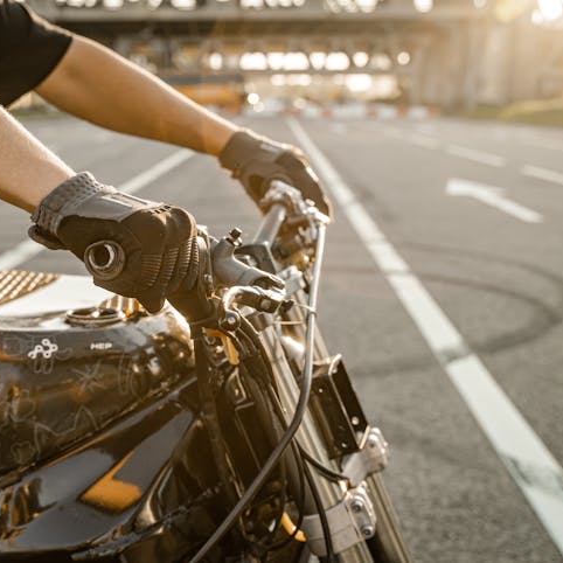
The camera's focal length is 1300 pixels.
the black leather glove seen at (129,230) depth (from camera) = 1.30 m
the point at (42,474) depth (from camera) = 1.51 m
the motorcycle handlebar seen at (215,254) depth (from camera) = 1.39 m
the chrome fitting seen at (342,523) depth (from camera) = 1.51 m
